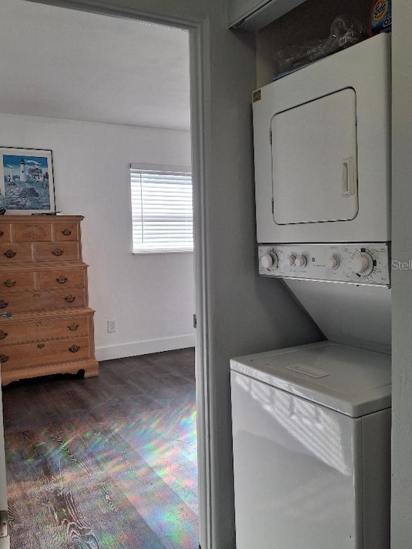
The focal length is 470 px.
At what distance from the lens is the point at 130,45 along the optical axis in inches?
110

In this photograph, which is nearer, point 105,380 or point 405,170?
point 405,170

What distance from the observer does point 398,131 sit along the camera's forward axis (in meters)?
1.17

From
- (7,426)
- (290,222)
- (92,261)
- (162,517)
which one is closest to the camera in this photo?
(290,222)

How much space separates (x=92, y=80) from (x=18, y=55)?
0.60 meters

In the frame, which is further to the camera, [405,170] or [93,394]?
[93,394]

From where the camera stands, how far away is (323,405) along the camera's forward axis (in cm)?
134

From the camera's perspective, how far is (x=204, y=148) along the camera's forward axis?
176cm

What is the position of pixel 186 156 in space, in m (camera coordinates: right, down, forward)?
(-0.21, -1.31, 5.23)

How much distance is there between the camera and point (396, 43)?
1154 millimetres

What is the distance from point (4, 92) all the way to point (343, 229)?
323 centimetres

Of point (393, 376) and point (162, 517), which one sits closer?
point (393, 376)

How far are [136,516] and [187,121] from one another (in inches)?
146

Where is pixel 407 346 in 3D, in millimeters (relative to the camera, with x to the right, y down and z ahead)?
(497, 176, 1177)

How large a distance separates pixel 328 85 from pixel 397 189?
1.48ft

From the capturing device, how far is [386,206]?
128 cm

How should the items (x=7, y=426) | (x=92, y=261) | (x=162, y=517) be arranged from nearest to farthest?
(x=162, y=517)
(x=7, y=426)
(x=92, y=261)

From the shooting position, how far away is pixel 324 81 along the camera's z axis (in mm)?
1443

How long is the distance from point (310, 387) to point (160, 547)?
1055mm

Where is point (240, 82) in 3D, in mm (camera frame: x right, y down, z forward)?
(133, -738, 1803)

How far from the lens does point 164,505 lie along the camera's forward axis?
88.1 inches

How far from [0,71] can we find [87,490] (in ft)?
8.89

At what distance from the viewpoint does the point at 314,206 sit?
1.52 meters
